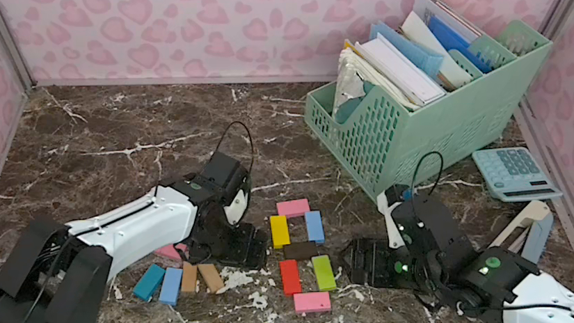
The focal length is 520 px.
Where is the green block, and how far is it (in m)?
(326, 280), 0.908 m
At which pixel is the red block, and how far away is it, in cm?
(290, 269), 92.7 cm
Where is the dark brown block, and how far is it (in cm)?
(294, 250), 95.9 cm
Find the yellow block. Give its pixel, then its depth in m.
(282, 232), 0.973 m
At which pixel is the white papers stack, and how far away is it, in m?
(364, 62), 0.898 m
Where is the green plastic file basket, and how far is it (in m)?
(391, 150), 0.896 m
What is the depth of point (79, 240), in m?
0.512
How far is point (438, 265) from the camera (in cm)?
62.2
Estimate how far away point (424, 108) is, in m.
0.820
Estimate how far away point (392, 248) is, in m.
0.742
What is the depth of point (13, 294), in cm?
48.8
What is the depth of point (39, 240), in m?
0.495
